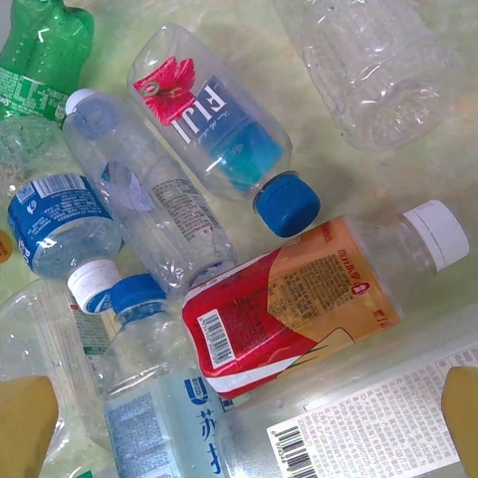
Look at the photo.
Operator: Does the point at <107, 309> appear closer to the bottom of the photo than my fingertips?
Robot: No.
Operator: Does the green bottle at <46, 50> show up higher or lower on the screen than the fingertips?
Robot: In the photo, the green bottle at <46, 50> appears higher than the fingertips.
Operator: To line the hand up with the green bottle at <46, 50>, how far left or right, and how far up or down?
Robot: Move 15.3 centimeters to the left and 8.1 centimeters up.
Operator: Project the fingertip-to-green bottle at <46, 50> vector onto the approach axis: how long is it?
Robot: Still 26.2 centimeters.
